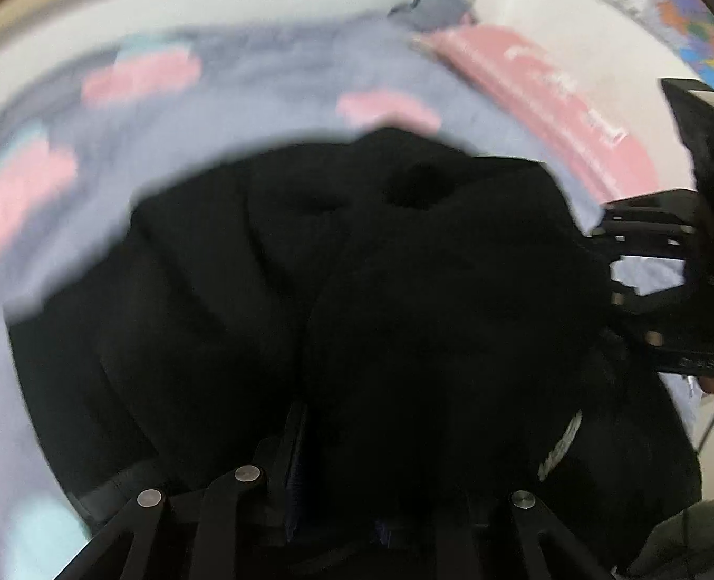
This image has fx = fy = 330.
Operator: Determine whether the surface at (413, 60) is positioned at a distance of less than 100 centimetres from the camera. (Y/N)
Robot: Y
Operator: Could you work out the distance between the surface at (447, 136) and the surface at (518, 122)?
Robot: around 27 centimetres
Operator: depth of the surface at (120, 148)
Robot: around 29 centimetres
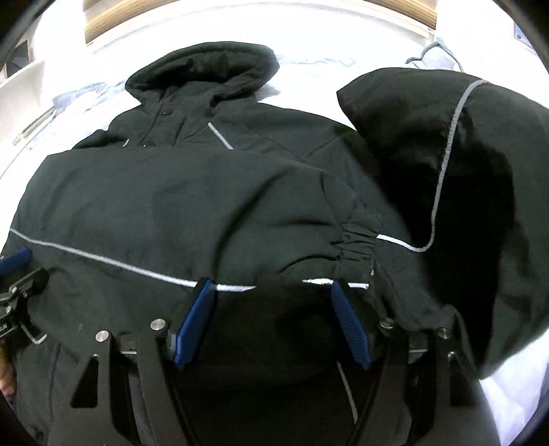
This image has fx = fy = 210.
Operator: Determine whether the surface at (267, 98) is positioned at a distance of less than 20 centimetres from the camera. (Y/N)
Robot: N
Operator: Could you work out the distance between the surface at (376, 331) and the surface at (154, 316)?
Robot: around 12 centimetres
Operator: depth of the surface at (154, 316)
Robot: around 10 centimetres
